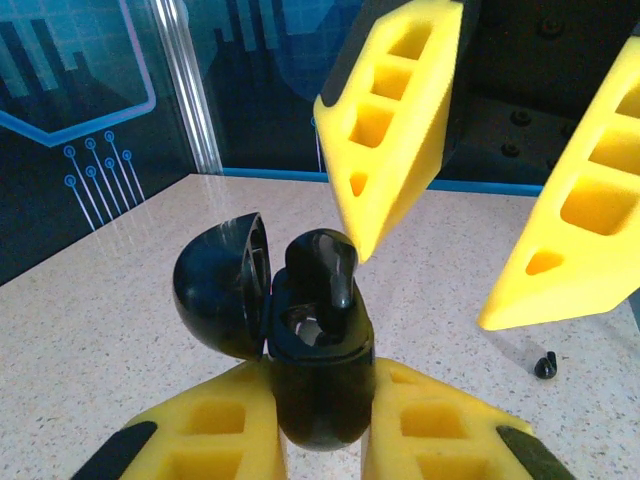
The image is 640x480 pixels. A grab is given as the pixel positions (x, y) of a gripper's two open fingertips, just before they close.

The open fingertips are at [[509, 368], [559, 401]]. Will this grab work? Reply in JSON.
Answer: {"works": false, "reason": "misses"}

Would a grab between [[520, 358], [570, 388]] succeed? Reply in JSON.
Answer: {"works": true}

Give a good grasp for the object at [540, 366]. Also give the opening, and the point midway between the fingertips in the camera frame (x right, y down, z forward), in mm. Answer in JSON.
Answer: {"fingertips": [[525, 356], [567, 385]], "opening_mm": 35, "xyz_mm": [176, 102, 301]}

